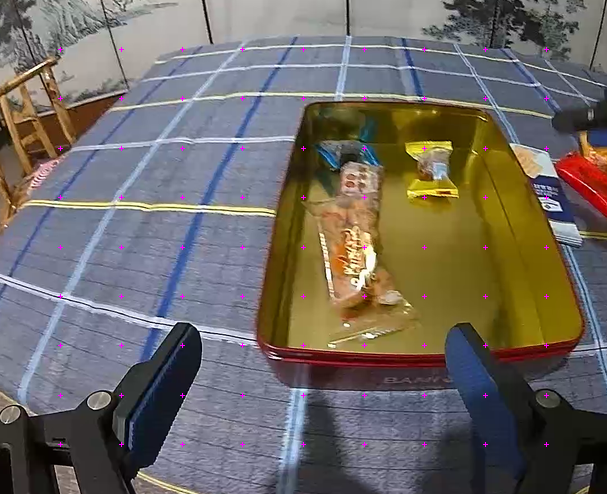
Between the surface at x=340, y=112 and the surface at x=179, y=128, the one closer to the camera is the surface at x=340, y=112.
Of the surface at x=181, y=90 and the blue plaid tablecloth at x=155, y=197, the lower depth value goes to the blue plaid tablecloth at x=155, y=197.
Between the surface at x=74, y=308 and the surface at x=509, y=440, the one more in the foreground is the surface at x=509, y=440.
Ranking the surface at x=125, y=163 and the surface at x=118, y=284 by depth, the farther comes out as the surface at x=125, y=163.
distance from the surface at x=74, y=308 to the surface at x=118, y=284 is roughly 4.6 cm
